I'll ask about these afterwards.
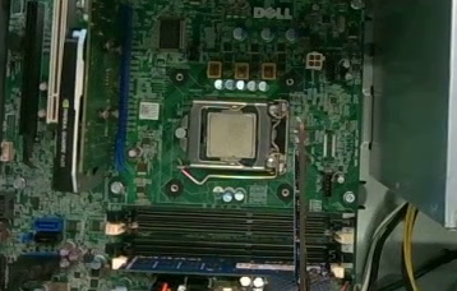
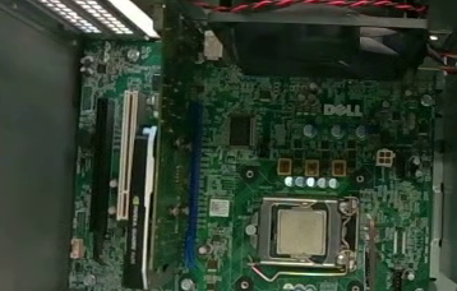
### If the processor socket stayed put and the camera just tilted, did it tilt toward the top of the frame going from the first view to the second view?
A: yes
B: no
A: yes

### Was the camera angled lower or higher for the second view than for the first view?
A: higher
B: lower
A: higher

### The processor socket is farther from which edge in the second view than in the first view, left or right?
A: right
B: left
B: left

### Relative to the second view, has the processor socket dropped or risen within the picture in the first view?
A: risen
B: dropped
A: risen

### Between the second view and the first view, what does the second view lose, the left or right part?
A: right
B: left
A: right

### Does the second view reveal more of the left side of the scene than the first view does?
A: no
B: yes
B: yes

